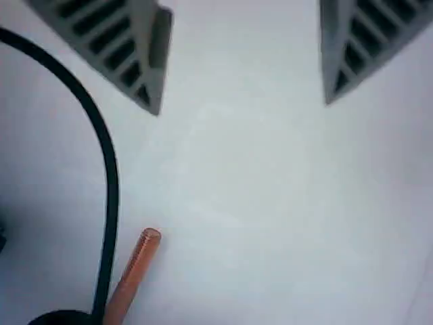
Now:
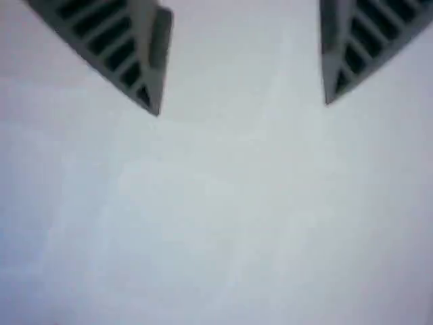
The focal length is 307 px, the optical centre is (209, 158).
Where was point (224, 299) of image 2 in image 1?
out of view
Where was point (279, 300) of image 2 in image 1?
out of view
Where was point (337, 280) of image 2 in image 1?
out of view
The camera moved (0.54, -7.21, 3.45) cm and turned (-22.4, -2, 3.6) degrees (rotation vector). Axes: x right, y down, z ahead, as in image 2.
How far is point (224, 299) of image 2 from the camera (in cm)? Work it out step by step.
Same point in image 1: out of view, so can't triangulate
Depth ≈ 26.0 cm
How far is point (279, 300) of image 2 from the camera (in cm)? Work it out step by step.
Same point in image 1: out of view, so can't triangulate
Depth ≈ 26.1 cm
